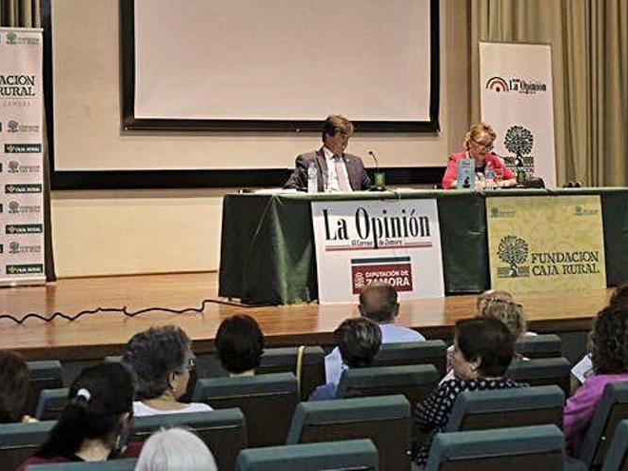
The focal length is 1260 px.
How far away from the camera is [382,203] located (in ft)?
25.6

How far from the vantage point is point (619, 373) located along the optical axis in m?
4.05

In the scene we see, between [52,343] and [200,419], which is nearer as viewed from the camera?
[200,419]

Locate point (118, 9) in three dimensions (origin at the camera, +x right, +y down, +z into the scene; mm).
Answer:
(-1624, -1881, 10472)

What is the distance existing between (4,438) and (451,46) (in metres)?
9.35

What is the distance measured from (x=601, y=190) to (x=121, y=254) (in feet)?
13.8

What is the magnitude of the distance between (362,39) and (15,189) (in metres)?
3.55

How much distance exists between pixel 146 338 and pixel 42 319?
3636mm

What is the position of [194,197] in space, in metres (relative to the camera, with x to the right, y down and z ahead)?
(-1.03, -0.33, 10.91)

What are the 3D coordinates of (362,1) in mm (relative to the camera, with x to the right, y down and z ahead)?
(430, -2096, 11298)

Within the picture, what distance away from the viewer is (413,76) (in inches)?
457

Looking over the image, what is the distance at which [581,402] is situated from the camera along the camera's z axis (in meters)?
4.00

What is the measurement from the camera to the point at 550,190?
8247 mm

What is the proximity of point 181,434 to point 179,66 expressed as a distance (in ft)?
28.1

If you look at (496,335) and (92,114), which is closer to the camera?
(496,335)

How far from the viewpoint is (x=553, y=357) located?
5.05 metres

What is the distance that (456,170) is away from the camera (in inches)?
335

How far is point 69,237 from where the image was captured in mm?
10463

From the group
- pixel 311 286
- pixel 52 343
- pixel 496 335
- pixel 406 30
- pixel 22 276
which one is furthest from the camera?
pixel 406 30

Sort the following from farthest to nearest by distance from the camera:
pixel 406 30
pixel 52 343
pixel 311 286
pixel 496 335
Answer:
pixel 406 30
pixel 311 286
pixel 52 343
pixel 496 335

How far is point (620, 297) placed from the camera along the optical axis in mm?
5164

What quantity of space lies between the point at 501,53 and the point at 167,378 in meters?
7.95

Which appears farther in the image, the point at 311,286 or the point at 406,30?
the point at 406,30
